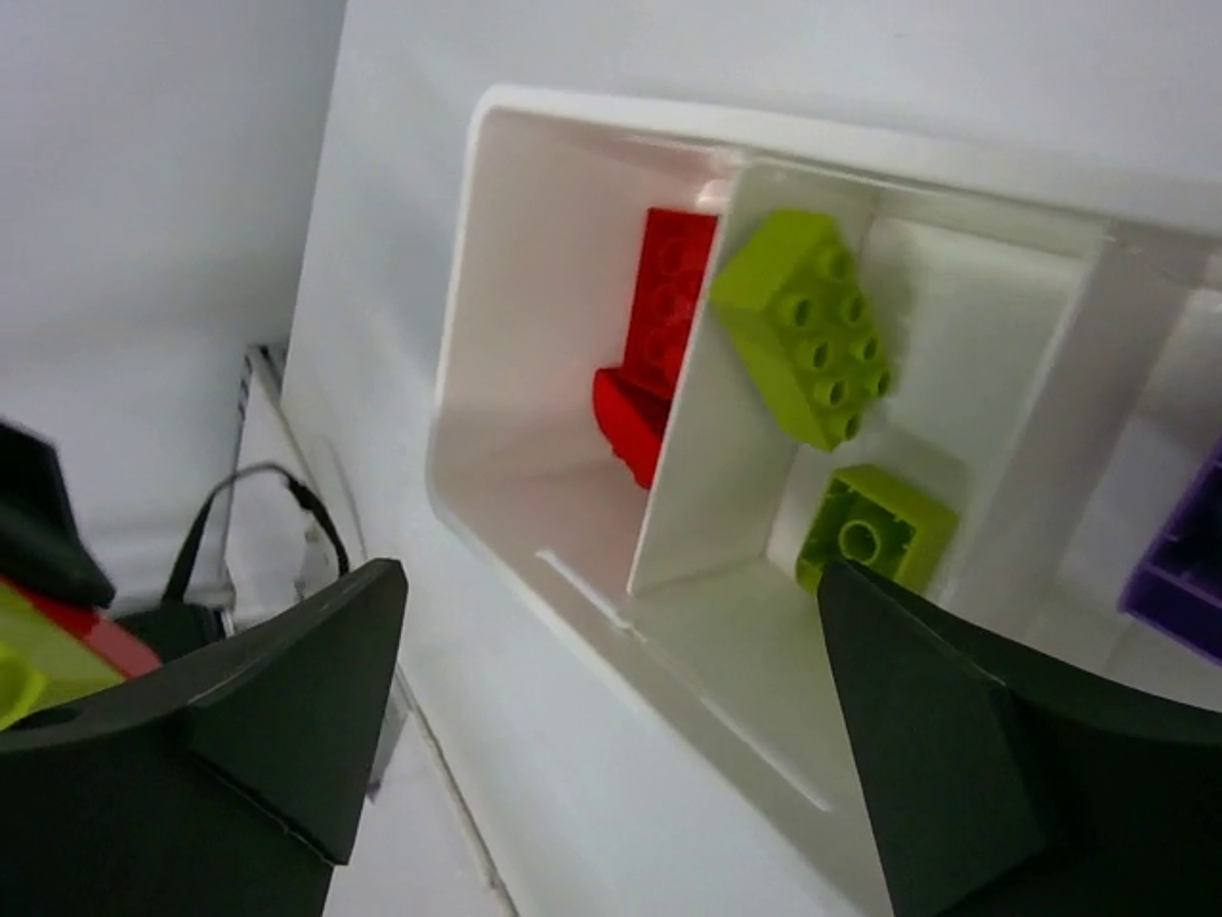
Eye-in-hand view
1. What's the minimum gripper opening that fits around the long yellow-green plastic brick located at <787, 300>? A rough figure will do.
36mm, roughly.
2. Estimate how far the red plastic brick located at <676, 243> lies from the purple plastic brick located at <1173, 591> in the physical scene. A rough figure will do.
That's roughly 174mm.
3. depth from camera for the red plastic brick located at <676, 243>
A rough figure will do.
That's 256mm.
